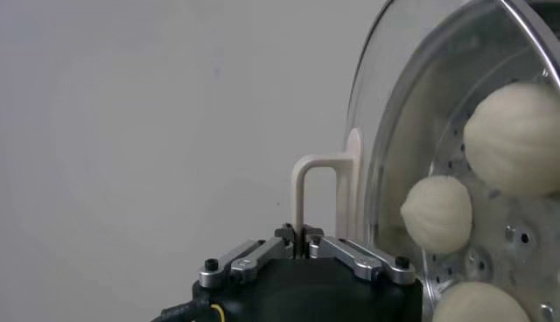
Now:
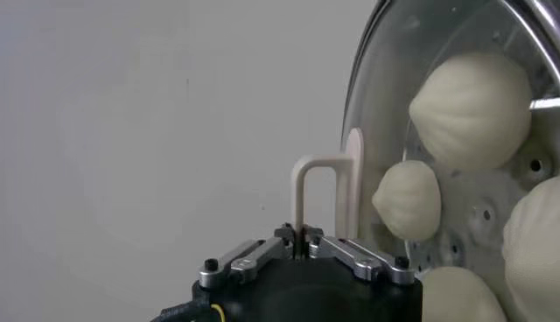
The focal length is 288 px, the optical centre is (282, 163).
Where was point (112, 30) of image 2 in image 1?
[148, 15]
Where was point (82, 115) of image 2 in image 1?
[110, 96]
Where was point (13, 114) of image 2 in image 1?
[42, 88]
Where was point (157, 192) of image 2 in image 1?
[177, 179]
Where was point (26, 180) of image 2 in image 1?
[48, 155]
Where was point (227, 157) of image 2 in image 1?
[249, 152]
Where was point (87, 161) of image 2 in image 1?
[110, 142]
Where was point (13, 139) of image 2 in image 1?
[40, 113]
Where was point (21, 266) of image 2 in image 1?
[35, 238]
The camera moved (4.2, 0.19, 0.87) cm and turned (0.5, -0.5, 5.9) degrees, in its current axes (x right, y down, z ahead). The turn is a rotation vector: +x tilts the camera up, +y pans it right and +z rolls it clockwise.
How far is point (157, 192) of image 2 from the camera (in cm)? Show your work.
In image 1: (177, 179)
Lens distortion: small
Without the rotation = (177, 179) rotated by (-0.5, 0.5, -5.9) degrees = (182, 192)
Parallax in x = 182 - 157 = 25 px
Pixels from centre = 182 - 282 = -100 px
Depth = (focal length * move right - pixels from centre * move ahead) / parallax = (288 * 4.2 - (-100) * 0.87) / 25 = (1209.6 - (-87)) / 25 = 1296.6 / 25 = 51.9 cm
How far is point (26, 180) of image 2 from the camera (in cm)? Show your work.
In image 1: (48, 155)
Lens distortion: small
Without the rotation = (48, 155) rotated by (-0.5, 0.5, -5.9) degrees = (53, 181)
Parallax in x = 53 - 26 = 27 px
Pixels from centre = 53 - 282 = -229 px
Depth = (focal length * move right - pixels from centre * move ahead) / parallax = (288 * 4.2 - (-229) * 0.87) / 27 = (1209.6 - (-199.23)) / 27 = 1408.83 / 27 = 52.2 cm
